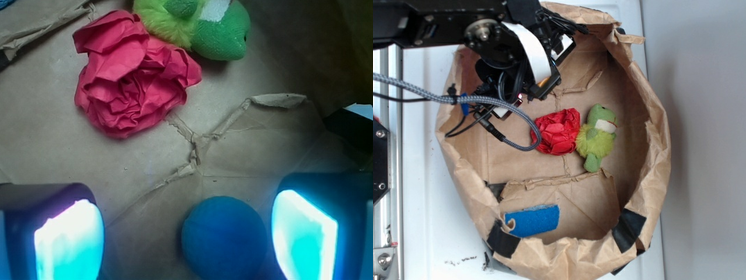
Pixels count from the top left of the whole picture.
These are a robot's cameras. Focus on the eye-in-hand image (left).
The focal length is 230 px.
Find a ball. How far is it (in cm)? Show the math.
Pixel: (224, 238)
Endpoints: (181, 237), (267, 237)
Size in the image = 267 - 181 = 86 px
Real size ≈ 4.0 cm
Distance from the camera = focal length * real size / size in the image = 230 * 4.0 / 86 = 10.7 cm
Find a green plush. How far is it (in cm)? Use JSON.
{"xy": [192, 13], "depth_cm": 10.5}
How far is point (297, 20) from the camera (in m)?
0.128
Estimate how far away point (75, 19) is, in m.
0.127
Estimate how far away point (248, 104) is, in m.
0.122
